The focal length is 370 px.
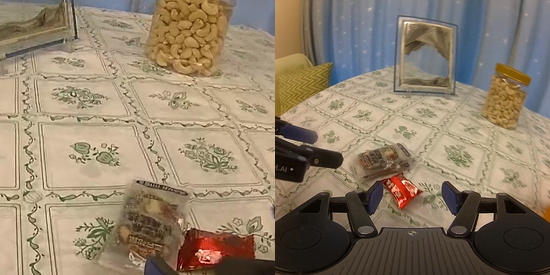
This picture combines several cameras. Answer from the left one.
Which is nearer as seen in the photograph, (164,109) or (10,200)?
(10,200)

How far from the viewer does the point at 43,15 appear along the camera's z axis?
409 mm

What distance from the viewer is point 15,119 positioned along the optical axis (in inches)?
11.77

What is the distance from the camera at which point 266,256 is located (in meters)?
0.24

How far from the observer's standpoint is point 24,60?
1.317 ft

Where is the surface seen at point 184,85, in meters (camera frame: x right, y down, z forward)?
(0.055, -0.060, 0.426)

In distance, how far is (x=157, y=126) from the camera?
33.8 cm

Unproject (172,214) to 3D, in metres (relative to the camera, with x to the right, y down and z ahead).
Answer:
(0.022, 0.047, 0.226)

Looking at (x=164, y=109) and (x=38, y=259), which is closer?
(x=38, y=259)

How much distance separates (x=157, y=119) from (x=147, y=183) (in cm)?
11.2

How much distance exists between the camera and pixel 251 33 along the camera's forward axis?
736mm

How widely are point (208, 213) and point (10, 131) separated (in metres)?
0.17

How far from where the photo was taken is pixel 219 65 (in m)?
0.51

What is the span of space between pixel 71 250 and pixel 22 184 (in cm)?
6.4

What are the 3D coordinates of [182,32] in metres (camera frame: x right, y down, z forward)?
(0.057, -0.128, 0.440)

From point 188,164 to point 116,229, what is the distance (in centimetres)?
11.5

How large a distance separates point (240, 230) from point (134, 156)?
102 millimetres

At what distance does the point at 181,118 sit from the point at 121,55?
5.95 inches

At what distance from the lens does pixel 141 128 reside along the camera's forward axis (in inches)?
12.99

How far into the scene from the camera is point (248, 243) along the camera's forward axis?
220 millimetres

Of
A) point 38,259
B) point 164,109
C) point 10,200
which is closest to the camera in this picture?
point 38,259

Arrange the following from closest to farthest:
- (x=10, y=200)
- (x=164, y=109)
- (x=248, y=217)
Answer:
(x=10, y=200)
(x=248, y=217)
(x=164, y=109)

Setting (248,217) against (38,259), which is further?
(248,217)
